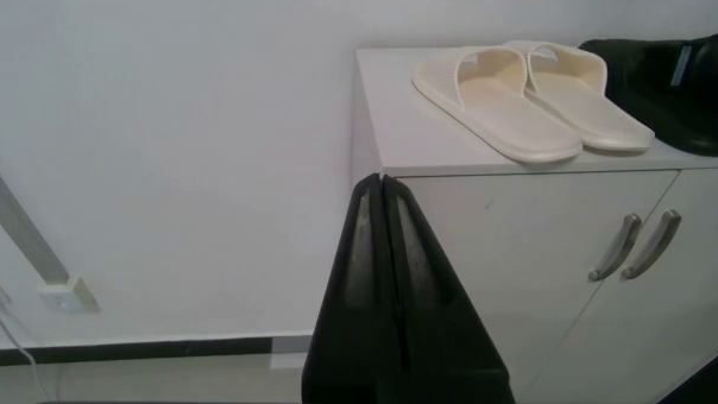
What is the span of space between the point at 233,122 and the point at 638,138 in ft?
1.744

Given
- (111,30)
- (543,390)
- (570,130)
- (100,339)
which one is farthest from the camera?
(100,339)

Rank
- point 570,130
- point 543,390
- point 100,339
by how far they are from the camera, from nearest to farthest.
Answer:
point 570,130, point 543,390, point 100,339

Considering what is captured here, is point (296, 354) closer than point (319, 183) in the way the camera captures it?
No

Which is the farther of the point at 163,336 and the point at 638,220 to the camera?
the point at 163,336

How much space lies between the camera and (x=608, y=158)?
1.162ft

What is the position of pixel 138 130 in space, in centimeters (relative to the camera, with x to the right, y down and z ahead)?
(-35.4, -11.5, 60.9)

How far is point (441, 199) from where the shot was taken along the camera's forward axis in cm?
35.1

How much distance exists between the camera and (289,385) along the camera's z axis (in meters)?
0.972

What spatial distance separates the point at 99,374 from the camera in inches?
37.48

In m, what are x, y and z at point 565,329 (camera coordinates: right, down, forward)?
(0.286, 0.178, 0.540)

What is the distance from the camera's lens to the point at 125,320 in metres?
0.894

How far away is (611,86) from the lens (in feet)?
1.423

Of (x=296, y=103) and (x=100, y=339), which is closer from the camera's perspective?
(x=296, y=103)

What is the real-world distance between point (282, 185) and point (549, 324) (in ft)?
1.556

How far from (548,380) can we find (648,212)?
37.8cm

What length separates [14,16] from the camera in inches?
19.66

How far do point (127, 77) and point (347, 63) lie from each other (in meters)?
0.326

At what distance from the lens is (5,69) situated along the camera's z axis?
536mm

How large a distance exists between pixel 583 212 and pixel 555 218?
0.091 ft

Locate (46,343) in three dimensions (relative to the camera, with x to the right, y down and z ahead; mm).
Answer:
(-770, 350, 921)

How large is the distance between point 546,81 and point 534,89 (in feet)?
0.100

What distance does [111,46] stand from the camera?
534 millimetres
